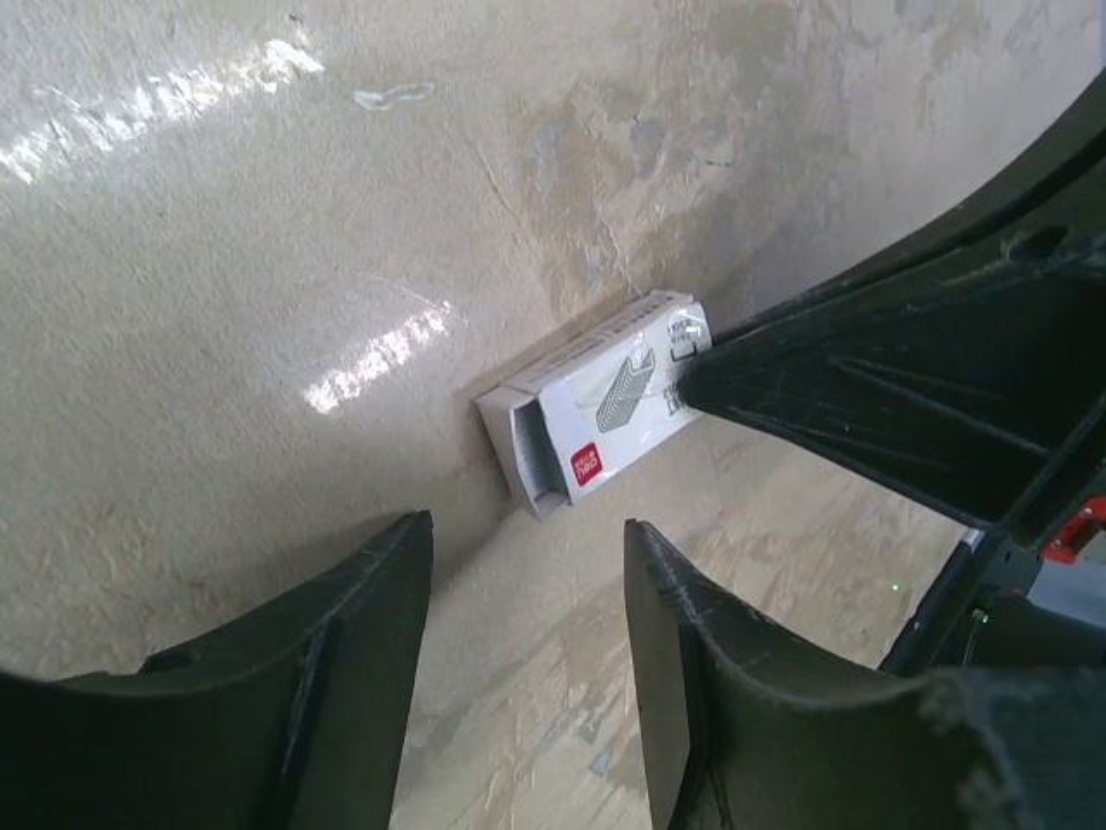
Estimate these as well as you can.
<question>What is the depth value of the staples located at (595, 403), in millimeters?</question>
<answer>158 millimeters</answer>
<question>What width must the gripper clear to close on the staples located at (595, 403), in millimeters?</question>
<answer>34 millimeters</answer>
